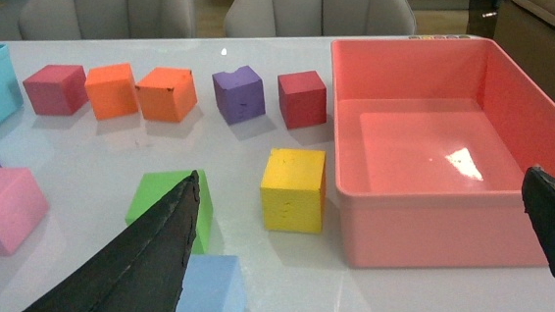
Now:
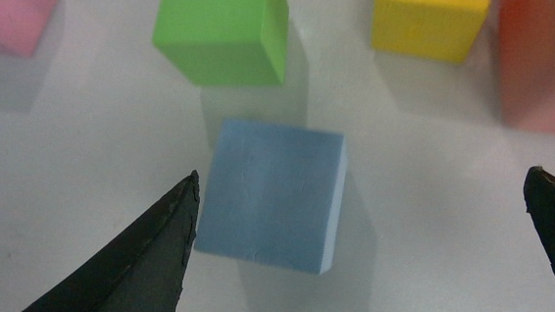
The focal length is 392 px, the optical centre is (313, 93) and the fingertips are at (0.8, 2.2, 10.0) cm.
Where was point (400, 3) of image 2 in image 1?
[275, 190]
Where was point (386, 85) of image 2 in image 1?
[275, 251]
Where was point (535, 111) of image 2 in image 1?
[353, 244]
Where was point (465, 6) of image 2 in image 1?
[307, 188]
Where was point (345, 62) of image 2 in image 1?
[248, 238]
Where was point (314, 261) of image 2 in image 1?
out of view
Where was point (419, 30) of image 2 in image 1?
[289, 209]
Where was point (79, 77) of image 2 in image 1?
[51, 264]
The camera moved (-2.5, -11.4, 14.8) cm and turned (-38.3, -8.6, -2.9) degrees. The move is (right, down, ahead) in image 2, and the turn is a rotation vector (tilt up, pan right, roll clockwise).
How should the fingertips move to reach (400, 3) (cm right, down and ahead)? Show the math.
Match in image 1: (275, 190)
Lens distortion: small
Corrected for the turn = (275, 190) rotated by (38.3, 8.6, 2.9) degrees = (338, -86)
Shift in y = -86 − 3 = -89 px
Pixels from centre = -86 − 93 = -179 px
Depth = (focal length × move down − pixels from centre × move ahead) ÷ shift = (392 × (-11.4) − (-179) × 14.8) ÷ (-89) = (-4468.8 − (-2649.2)) ÷ (-89) = -1819.6 ÷ (-89) = 20.4 cm
Right of the camera = (x − centre x) × depth ÷ focal length = (400 − 313) × 20.4 ÷ 392 = 4.5 cm
Down from the camera = (y − centre y) × depth ÷ focal length = (3 − 93) × 20.4 ÷ 392 = -4.7 cm
Offset = (right, down, depth) − fingertips = (4.5, -4.7, 20.4) − (0.8, 2.2, 10.0) = (3.7, -6.9, 10.4) cm
Would closing now pinch that exact spot? no
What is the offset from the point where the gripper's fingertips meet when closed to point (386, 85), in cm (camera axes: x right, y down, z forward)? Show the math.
Match in image 1: (275, 251)
Lens distortion: small
Corrected for the turn = (275, 251) rotated by (38.3, 8.6, 2.9) degrees = (336, -23)
Shift in y = -23 − 85 = -108 px
Pixels from centre = -23 − 93 = -116 px
Depth = (focal length × move down − pixels from centre × move ahead) ÷ shift = (392 × (-11.4) − (-116) × 14.8) ÷ (-108) = (-4468.8 − (-1716.8)) ÷ (-108) = -2752 ÷ (-108) = 25.5 cm
Right of the camera = (x − centre x) × depth ÷ focal length = (386 − 313) × 25.5 ÷ 392 = 4.7 cm
Down from the camera = (y − centre y) × depth ÷ focal length = (85 − 93) × 25.5 ÷ 392 = -0.5 cm
Offset = (right, down, depth) − fingertips = (4.7, -0.5, 25.5) − (0.8, 2.2, 10.0) = (3.9, -2.7, 15.5) cm
Would closing now pinch that exact spot? no
